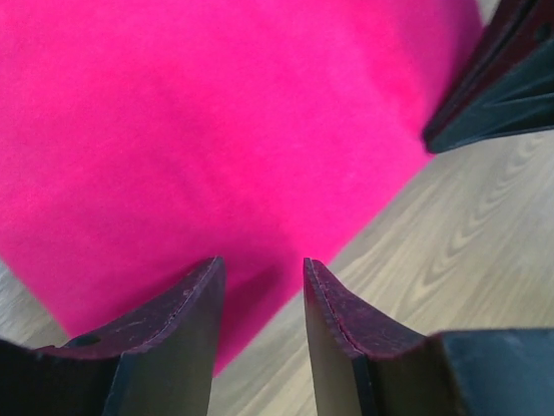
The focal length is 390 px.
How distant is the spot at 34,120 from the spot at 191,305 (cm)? about 8.4 centimetres
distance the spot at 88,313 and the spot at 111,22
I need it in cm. about 10.2 centimetres
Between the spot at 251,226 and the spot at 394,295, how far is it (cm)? about 12.1 centimetres
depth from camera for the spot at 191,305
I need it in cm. about 9.6 centimetres
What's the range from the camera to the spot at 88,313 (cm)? about 13.6 centimetres
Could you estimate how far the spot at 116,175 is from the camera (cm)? about 14.2 centimetres
